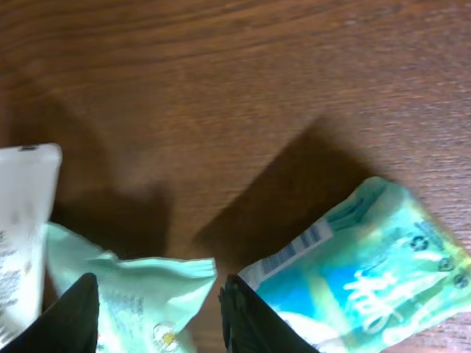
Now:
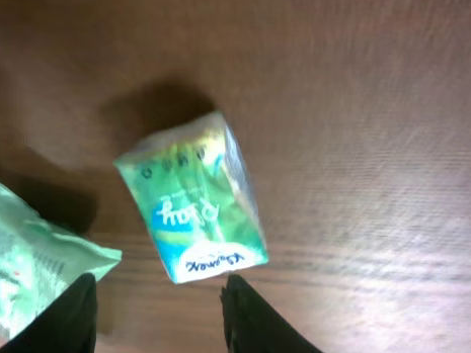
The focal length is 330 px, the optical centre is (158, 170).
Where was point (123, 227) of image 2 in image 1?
hidden
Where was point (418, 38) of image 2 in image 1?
out of view
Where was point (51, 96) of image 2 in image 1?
[146, 154]
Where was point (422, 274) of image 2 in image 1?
out of view
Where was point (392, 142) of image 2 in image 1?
out of view
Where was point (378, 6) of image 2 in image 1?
out of view
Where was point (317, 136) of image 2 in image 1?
out of view
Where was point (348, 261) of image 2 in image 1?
out of view
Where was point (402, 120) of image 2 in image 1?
out of view
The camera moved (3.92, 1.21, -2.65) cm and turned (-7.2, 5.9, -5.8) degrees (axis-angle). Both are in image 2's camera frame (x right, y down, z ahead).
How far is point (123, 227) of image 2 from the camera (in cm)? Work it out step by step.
Same point in image 1: hidden, so can't triangulate
Depth ~ 20.2 cm
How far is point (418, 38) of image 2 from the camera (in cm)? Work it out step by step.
Same point in image 1: out of view, so can't triangulate
Depth ~ 13.8 cm
